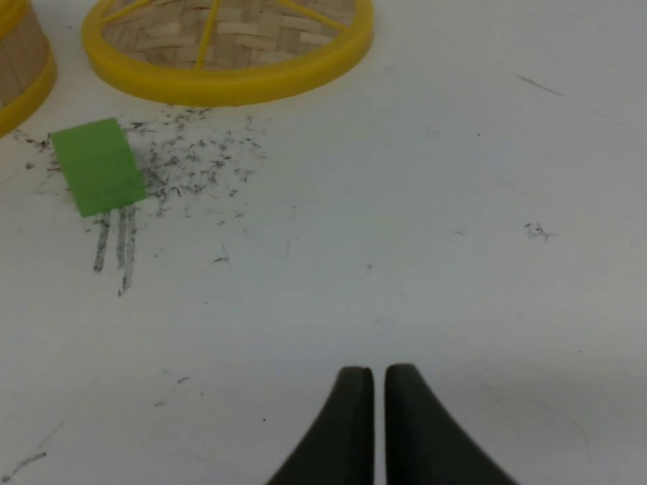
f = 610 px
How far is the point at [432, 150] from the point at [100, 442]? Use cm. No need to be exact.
approx 24 centimeters

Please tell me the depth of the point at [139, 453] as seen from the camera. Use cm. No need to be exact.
Roughly 23 centimeters from the viewpoint.

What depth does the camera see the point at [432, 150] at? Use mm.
It's about 365 millimeters away.

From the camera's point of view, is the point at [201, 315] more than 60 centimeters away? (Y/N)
N

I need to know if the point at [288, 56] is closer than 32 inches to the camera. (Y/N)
Y

